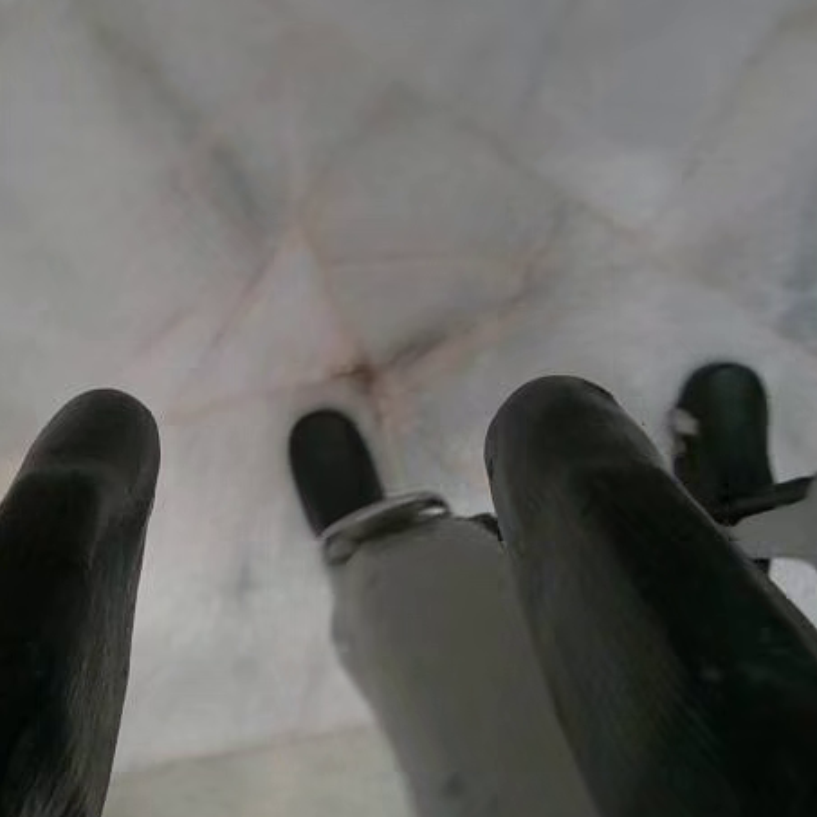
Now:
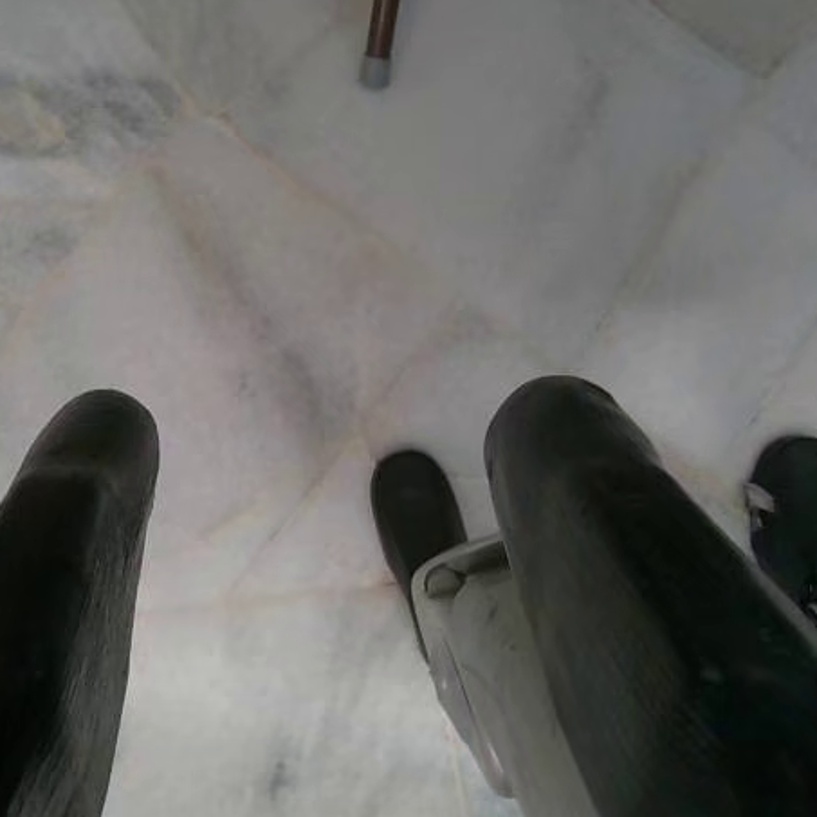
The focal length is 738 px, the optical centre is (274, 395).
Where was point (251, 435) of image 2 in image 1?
[187, 238]
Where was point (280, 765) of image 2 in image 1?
[245, 569]
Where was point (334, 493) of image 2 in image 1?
[276, 289]
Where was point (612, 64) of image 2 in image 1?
out of view
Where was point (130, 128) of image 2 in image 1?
out of view
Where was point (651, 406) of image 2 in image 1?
[587, 170]
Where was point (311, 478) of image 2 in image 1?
[251, 277]
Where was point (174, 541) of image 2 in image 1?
[118, 356]
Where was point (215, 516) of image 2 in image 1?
[158, 326]
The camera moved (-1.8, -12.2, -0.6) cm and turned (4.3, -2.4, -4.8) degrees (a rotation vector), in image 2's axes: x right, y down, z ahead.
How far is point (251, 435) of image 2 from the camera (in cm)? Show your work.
Match in image 1: (187, 238)
Lens distortion: small
Corrected for the turn = (187, 238) rotated by (-4.3, 2.4, 4.8) degrees = (230, 290)
Parallax in y = 290 - 435 = -145 px
Pixels from centre = 290 - 395 = -105 px
Depth = (focal length * move down - pixels from centre * move ahead) / parallax = (738 * (-12.2) - (-105) * (-0.6)) / (-145) = (-9003.6 - 63) / (-145) = -9066.6 / (-145) = 62.5 cm
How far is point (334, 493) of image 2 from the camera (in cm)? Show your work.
Match in image 1: (276, 289)
Lens distortion: small
Corrected for the turn = (276, 289) rotated by (-4.3, 2.4, 4.8) degrees = (313, 347)
Parallax in y = 347 - 493 = -146 px
Pixels from centre = 347 - 395 = -48 px
Depth = (focal length * move down - pixels from centre * move ahead) / parallax = (738 * (-12.2) - (-48) * (-0.6)) / (-146) = (-9003.6 - 28.8) / (-146) = -9032.4 / (-146) = 61.9 cm
